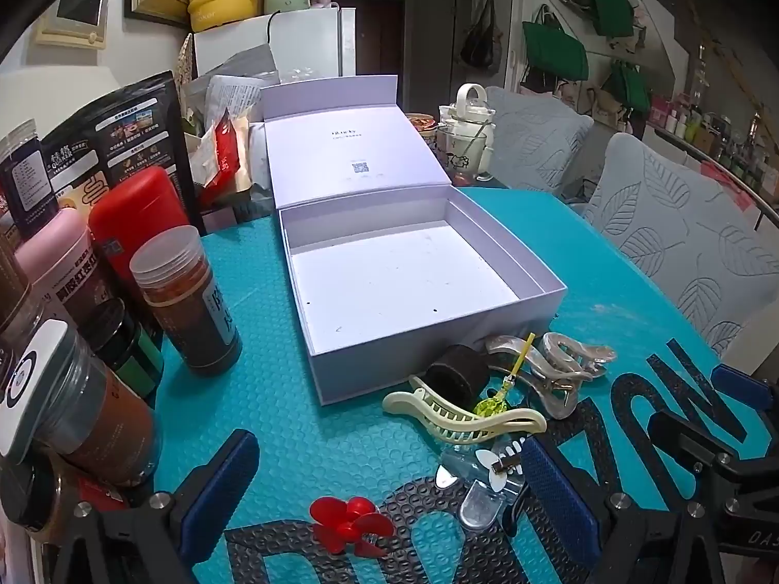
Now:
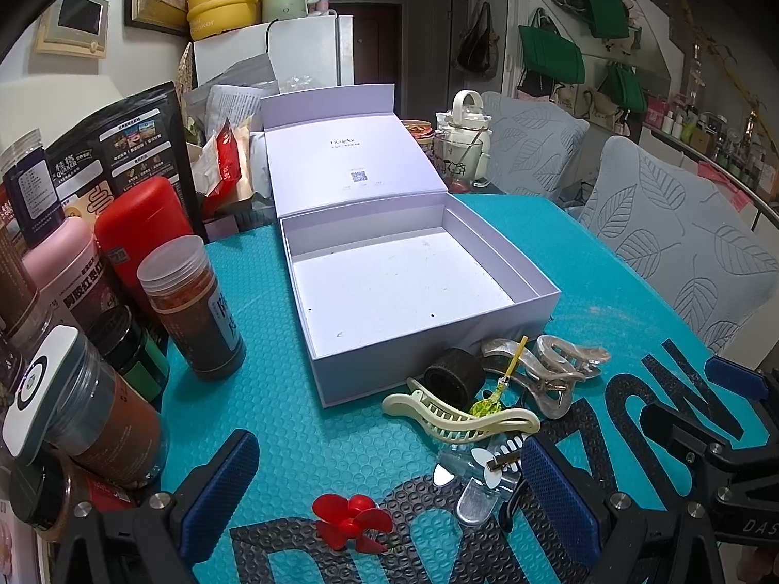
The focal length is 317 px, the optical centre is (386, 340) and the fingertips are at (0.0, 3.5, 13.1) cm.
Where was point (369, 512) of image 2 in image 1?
[369, 516]
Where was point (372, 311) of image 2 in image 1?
[373, 305]
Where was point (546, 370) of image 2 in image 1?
[552, 369]
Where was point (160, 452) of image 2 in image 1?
[154, 449]
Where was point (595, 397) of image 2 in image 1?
[600, 397]
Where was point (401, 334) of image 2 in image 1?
[403, 330]
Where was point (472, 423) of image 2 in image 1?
[476, 423]
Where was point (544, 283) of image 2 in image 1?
[550, 279]
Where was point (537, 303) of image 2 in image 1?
[543, 300]
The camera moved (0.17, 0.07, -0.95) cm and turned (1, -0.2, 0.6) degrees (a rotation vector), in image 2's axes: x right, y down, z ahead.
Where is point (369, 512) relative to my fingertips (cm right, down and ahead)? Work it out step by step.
In image 1: (369, 516)
Lens distortion: too large to triangulate
Depth ≈ 15.8 cm
Right of the camera ≈ -0.9 cm
Down from the camera ≈ 9.6 cm
From the fingertips = (right, down, depth) − fingertips = (-0.9, 9.6, 15.8) − (0.0, 3.5, 13.1) = (-0.9, 6.1, 2.7) cm
If I closed now, would that point be between the fingertips? no
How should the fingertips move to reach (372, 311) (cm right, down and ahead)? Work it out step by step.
In image 1: (373, 305)
Lens distortion: small
With the camera's turn undone = (373, 305) rotated by (-1, 0.2, -0.6) degrees = (374, 311)
Disparity in x = 374 − 372 = 2 px, too small to triangulate
Depth ≈ 31.0 cm
Right of the camera = (x − centre x) × depth / focal length = (372 − 386) × 31.0 / 317 = -1.4 cm
Down from the camera = (y − centre y) × depth / focal length = (311 − 340) × 31.0 / 317 = -2.8 cm
From the fingertips = (right, down, depth) − fingertips = (-1.4, -2.8, 31.0) − (0.0, 3.5, 13.1) = (-1.4, -6.3, 17.9) cm
If I closed now, would that point be between the fingertips? no
